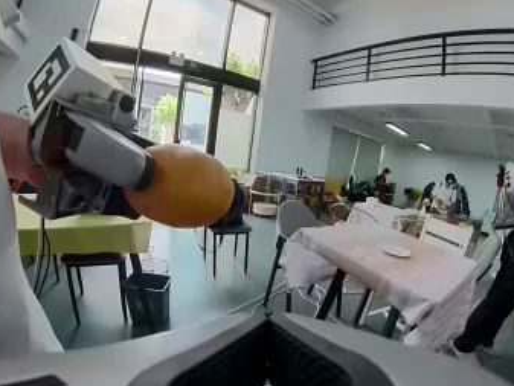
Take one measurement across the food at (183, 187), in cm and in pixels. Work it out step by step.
Physical span: about 5.7 cm
Edge pixels: (165, 225), (202, 151)
Span in pixels = sqrt((202 - 165)^2 + (225 - 151)^2) = 83 px
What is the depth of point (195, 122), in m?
4.292
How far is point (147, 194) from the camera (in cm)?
14.4
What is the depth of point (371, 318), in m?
1.526
